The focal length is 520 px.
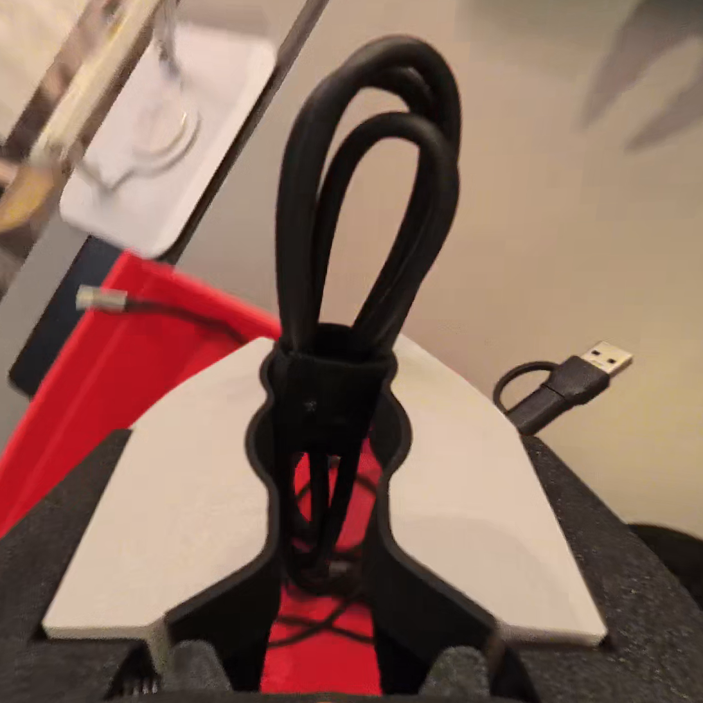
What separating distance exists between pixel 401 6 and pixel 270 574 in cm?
51.0

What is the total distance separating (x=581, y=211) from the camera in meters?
0.360

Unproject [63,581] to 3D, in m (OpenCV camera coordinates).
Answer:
(-0.037, 0.030, 0.064)

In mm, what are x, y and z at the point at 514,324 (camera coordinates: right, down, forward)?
(108, -17, 352)

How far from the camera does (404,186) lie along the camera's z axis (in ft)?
1.341

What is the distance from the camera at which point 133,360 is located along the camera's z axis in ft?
1.227

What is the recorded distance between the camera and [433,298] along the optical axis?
375 millimetres

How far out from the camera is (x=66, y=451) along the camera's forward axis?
0.355 meters

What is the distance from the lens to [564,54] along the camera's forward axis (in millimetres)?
398

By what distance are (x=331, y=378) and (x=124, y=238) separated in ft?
1.458

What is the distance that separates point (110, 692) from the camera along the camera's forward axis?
0.054 m

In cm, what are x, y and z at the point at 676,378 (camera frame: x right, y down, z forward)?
(19.1, 1.7, 31.3)

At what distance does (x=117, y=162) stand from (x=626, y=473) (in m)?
0.510

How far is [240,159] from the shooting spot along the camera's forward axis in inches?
18.46

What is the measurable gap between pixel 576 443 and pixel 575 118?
22.9 centimetres

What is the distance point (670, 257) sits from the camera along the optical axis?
33.4cm
